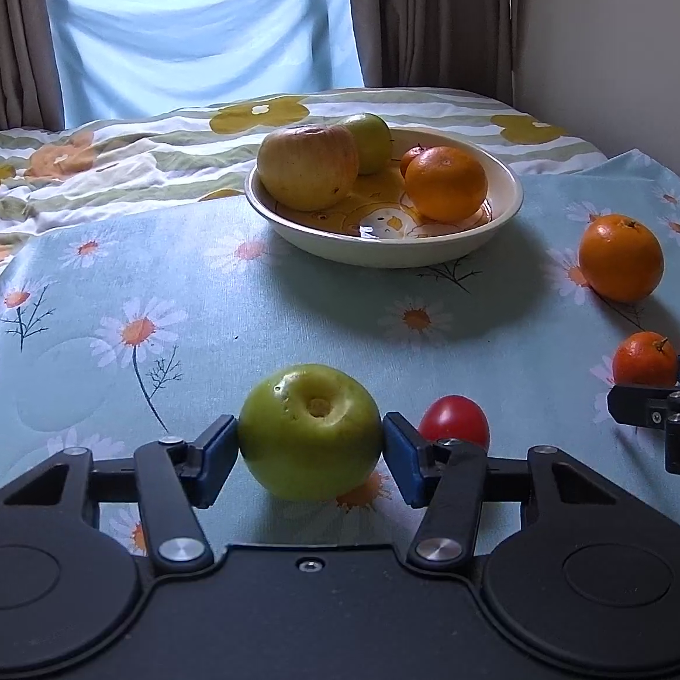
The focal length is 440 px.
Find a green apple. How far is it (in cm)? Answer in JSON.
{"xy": [309, 428], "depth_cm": 13.1}
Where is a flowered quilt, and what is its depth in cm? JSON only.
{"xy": [24, 177], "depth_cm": 99.1}
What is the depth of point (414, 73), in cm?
133.0
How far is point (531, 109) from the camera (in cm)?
122.1
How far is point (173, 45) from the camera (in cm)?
128.6
